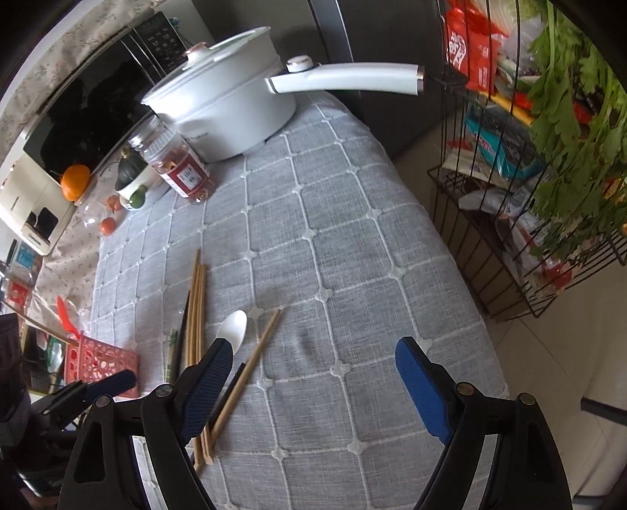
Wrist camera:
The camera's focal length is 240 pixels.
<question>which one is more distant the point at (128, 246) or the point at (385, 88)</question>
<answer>the point at (128, 246)</answer>
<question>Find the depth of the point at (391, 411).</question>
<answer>~166 millimetres</answer>
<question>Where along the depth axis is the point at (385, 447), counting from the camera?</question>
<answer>~154 millimetres</answer>
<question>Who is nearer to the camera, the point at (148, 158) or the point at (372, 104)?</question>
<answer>the point at (148, 158)</answer>
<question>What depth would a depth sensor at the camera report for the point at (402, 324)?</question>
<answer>~193 millimetres</answer>
